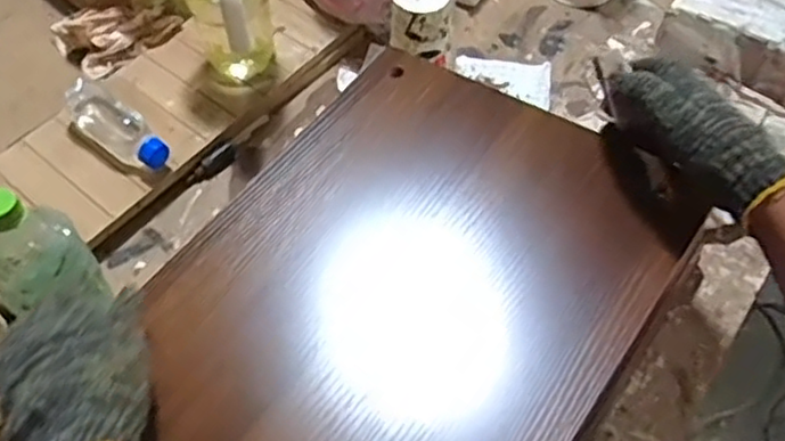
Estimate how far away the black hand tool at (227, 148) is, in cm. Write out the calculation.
Edges: (189, 179), (270, 119)
Actual size across the line of sight ≈ 11.7 cm
Size in the image = √((270 - 189)² + (179 - 119)²) = 101 px
Focal length ≈ 770 px
Depth = focal length · actual size / size in the image = 770 · 11.7 / 101 = 89.2 cm
